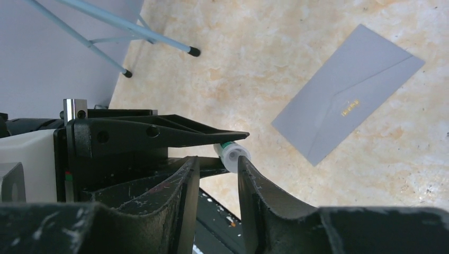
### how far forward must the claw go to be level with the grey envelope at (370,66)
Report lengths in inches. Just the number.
8.9

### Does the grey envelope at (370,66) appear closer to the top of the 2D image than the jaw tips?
yes

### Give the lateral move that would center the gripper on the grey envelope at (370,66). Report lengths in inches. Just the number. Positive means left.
-9.3

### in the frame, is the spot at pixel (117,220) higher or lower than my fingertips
lower

